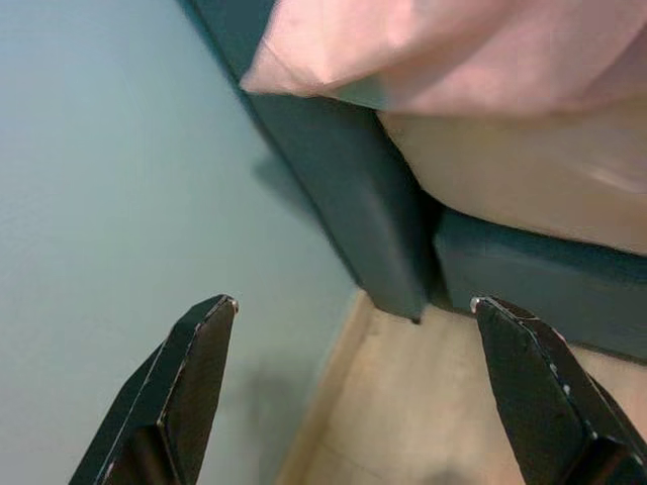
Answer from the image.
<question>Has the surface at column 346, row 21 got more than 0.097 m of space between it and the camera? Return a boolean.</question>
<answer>true</answer>
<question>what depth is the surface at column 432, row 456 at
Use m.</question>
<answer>Maybe 0.61 m.</answer>
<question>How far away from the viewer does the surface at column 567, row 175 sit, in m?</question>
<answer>Looks like 0.28 m.</answer>
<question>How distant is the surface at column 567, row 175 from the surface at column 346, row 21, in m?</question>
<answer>0.18 m or so.</answer>
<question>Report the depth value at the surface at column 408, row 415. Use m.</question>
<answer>About 0.66 m.</answer>
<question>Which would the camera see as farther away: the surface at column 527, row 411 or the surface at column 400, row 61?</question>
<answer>the surface at column 400, row 61</answer>
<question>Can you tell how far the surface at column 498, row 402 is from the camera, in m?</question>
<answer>0.10 m, roughly.</answer>
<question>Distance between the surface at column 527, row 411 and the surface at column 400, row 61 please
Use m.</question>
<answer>Around 0.21 m, point to point.</answer>
